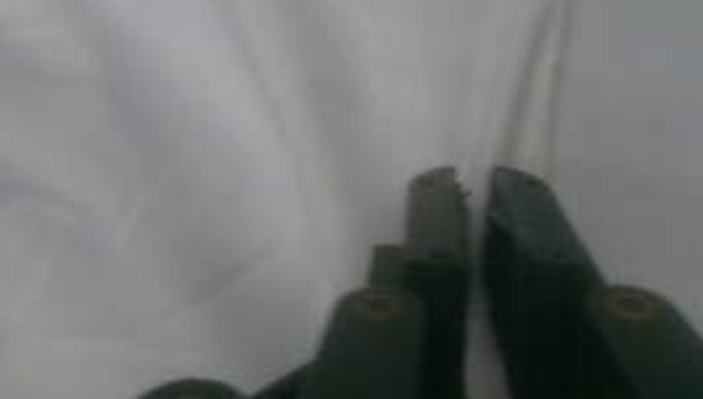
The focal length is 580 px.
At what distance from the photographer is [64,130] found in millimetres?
128

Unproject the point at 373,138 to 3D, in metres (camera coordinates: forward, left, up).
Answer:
(0.109, -0.005, 0.012)

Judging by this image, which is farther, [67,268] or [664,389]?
[67,268]

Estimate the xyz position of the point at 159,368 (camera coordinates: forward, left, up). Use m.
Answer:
(0.114, 0.035, -0.032)

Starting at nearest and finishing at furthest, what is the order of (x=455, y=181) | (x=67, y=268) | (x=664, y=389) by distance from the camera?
(x=664, y=389) < (x=455, y=181) < (x=67, y=268)

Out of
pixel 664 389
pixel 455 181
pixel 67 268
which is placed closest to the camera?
pixel 664 389

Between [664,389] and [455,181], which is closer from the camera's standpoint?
[664,389]

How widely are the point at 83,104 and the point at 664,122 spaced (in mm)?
121

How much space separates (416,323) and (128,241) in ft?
0.239

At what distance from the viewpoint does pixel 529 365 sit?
7.6cm

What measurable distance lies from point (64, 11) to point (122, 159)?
0.119 ft

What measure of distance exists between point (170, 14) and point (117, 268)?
5.3 cm

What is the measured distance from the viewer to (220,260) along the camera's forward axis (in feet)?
0.371

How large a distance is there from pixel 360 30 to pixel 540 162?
4.4cm

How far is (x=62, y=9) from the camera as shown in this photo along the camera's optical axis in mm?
130

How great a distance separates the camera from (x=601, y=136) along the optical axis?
11.2 cm

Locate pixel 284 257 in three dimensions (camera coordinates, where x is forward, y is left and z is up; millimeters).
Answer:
(109, 12, -11)

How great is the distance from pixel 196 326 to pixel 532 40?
84mm

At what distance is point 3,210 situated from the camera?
5.18 inches

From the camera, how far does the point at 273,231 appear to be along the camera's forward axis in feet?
0.361

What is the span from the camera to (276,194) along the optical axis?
11.1cm

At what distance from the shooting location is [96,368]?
0.118 m

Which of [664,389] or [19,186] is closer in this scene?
[664,389]
